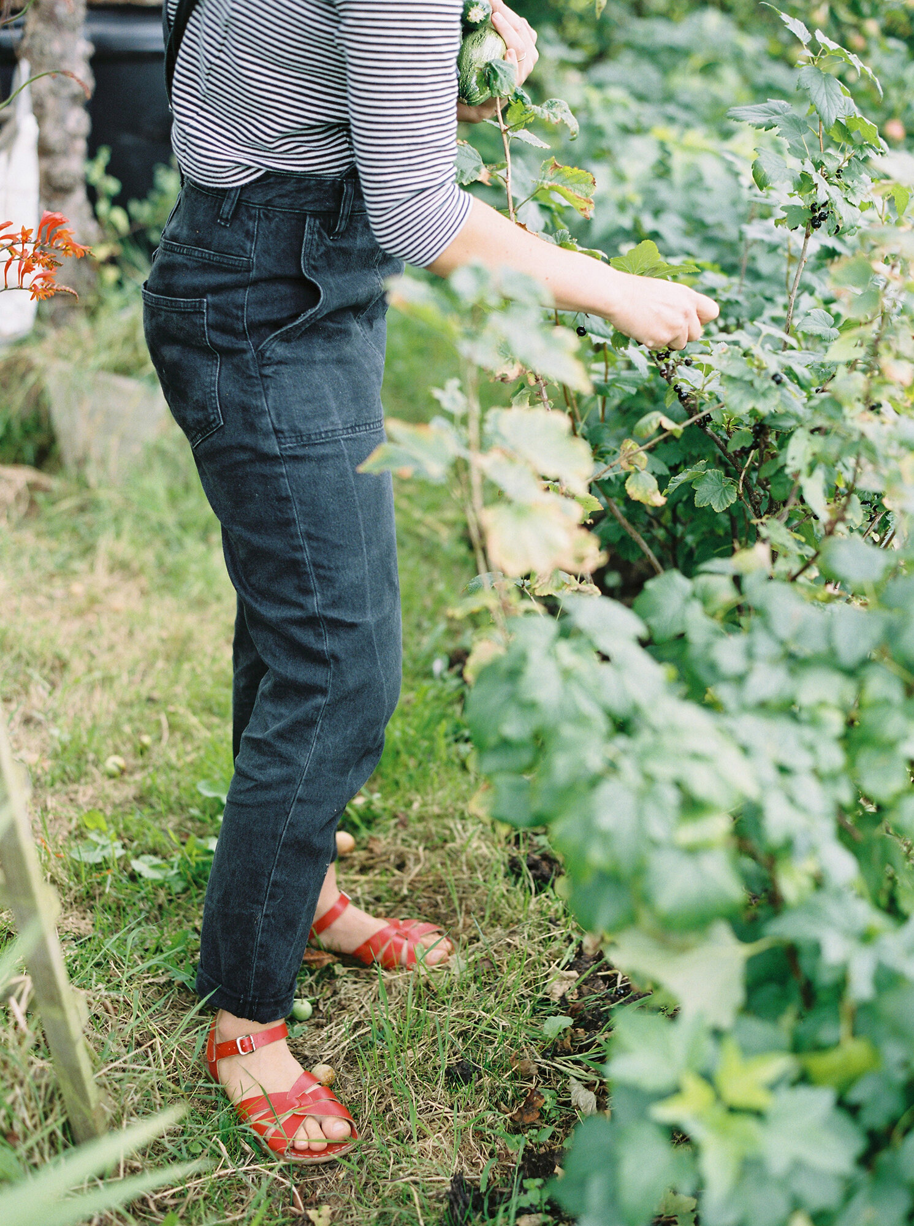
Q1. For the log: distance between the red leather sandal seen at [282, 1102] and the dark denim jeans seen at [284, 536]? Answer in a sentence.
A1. distance from the red leather sandal seen at [282, 1102] to the dark denim jeans seen at [284, 536] is roughly 0.62m

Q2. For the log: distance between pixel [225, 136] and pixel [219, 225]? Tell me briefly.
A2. distance from pixel [225, 136] to pixel [219, 225] is roughly 0.08m

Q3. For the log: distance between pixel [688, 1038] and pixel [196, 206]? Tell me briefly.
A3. distance from pixel [688, 1038] to pixel [196, 206] is roughly 0.90m

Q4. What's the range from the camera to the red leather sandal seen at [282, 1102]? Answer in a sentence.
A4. In camera coordinates, the red leather sandal seen at [282, 1102] has a depth of 1.50m.

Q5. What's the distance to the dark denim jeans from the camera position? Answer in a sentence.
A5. From the viewpoint of this photo, the dark denim jeans are 1.39m away.

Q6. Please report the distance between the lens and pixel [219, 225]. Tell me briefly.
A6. Pixel [219, 225] appears at a camera distance of 1.35m.

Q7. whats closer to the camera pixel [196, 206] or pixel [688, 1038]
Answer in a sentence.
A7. Of pixel [196, 206] and pixel [688, 1038], the camera is closer to pixel [688, 1038].

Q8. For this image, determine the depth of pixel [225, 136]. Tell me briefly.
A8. Pixel [225, 136] lies at roughly 1.32m from the camera.

